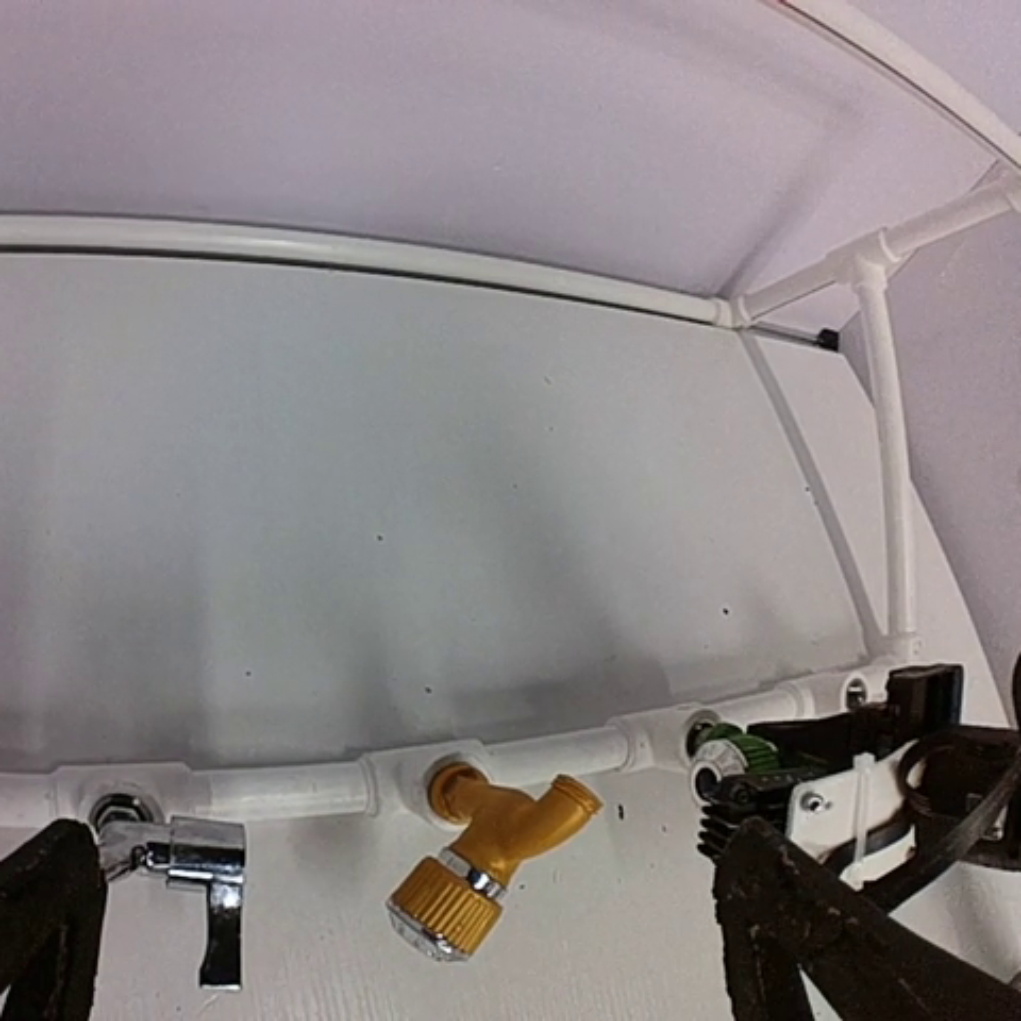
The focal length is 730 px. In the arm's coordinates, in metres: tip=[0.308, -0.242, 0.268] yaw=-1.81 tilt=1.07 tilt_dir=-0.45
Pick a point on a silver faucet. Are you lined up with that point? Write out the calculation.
Silver faucet: at (190, 856)
Spot straight below the gripper: (243, 894)
Offset right in the image ≈ -0.022 m
Offset up in the image ≈ 0.012 m
Image right, in the arm's axes = (cos(yaw), sin(yaw)) = (cos(-1.81), sin(-1.81)) = (-0.237, -0.972)
Image up, in the arm's axes = (-sin(yaw), cos(yaw)) = (0.972, -0.237)
Move = offset right * image right + offset up * image up = -0.022 * (-0.237, -0.972) + 0.012 * (0.972, -0.237) = (0.017, 0.019) m
Target = tip + move = (0.308, -0.242) + (0.017, 0.019) = (0.325, -0.223) m
Distance to move = sqrt(0.017^2 + 0.019^2) = 0.025 m
Lined up (within 0.02 m)? 0.025 >= 0.02, so no
